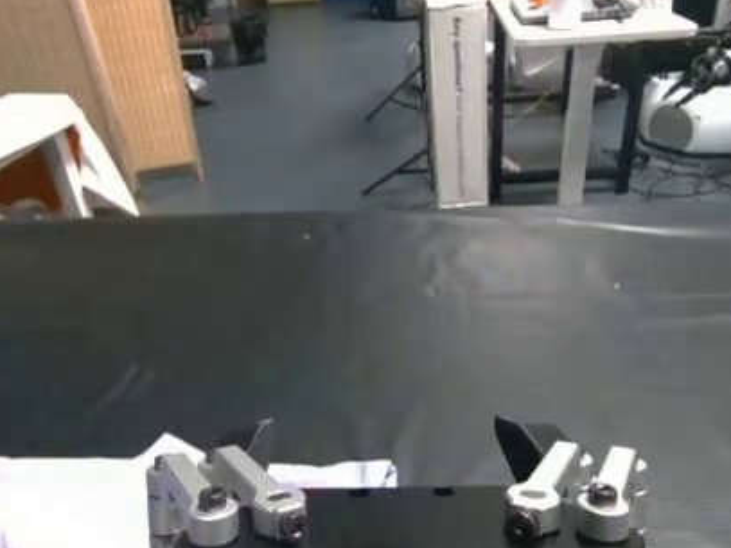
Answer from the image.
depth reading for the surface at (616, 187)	230 centimeters
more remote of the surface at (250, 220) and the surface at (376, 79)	the surface at (376, 79)
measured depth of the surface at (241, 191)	278 centimeters
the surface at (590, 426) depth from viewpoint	36 centimeters
